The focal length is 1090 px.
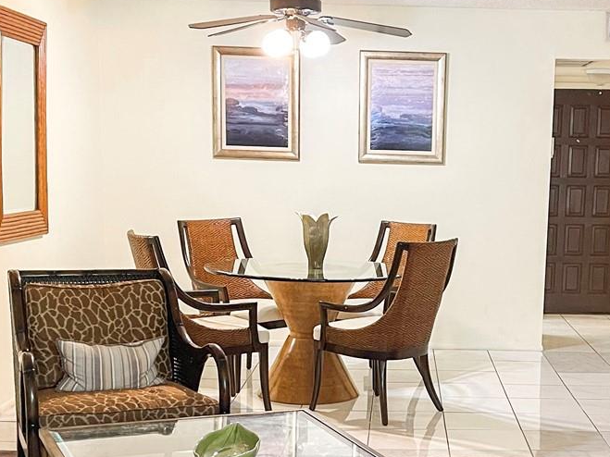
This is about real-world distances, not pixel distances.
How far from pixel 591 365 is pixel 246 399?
2.54m

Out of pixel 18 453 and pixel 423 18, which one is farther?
pixel 423 18

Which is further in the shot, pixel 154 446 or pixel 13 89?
pixel 13 89

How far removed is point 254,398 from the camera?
20.1ft

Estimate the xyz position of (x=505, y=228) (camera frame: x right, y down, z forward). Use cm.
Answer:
(145, 0, 780)

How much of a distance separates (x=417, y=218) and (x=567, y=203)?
243 cm

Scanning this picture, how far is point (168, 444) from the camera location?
10.9 feet

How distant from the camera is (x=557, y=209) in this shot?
9697mm

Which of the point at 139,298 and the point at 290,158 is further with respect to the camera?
the point at 290,158

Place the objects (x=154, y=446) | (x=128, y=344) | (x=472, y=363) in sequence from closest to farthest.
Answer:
(x=154, y=446) → (x=128, y=344) → (x=472, y=363)

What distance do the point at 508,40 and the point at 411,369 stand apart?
7.92 ft

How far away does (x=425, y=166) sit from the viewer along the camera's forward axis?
7.78 meters

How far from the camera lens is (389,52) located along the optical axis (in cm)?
773

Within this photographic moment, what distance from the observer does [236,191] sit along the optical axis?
785cm

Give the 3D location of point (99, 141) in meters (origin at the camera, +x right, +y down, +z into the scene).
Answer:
(-1.43, -0.60, 7.91)

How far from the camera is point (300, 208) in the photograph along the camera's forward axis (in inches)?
308

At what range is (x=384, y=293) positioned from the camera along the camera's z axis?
18.9ft

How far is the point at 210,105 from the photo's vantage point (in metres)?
7.85

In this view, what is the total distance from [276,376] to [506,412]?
1300mm

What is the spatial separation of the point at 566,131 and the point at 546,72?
6.74 feet

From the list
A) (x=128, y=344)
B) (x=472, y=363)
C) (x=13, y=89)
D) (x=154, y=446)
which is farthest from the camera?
(x=472, y=363)

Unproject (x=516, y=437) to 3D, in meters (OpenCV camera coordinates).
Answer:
(1.05, 1.03, 5.26)

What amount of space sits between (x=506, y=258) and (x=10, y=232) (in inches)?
139
